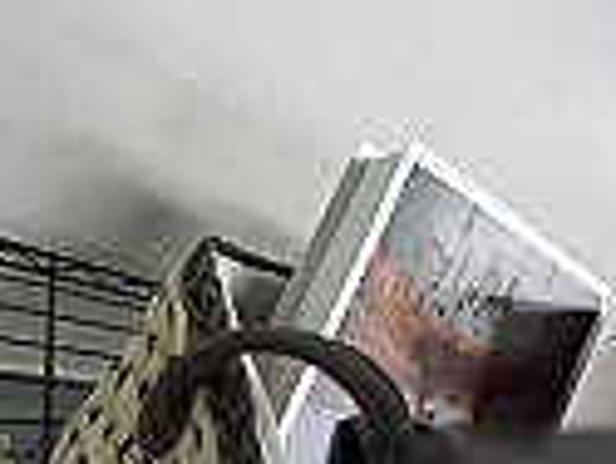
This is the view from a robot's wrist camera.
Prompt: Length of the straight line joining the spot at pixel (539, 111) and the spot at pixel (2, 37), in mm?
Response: The segment joining the spot at pixel (539, 111) and the spot at pixel (2, 37) has a length of 559 mm.

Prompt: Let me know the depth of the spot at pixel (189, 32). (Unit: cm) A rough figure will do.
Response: The distance between the lens and the spot at pixel (189, 32) is 34 cm.

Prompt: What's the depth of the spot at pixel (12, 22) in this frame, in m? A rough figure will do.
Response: The distance from the camera to the spot at pixel (12, 22) is 0.29 m.

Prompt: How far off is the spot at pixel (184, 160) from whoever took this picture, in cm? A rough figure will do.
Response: From the lens, the spot at pixel (184, 160) is about 41 cm away.

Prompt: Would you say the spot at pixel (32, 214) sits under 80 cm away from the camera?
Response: yes

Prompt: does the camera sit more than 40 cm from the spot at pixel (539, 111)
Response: yes

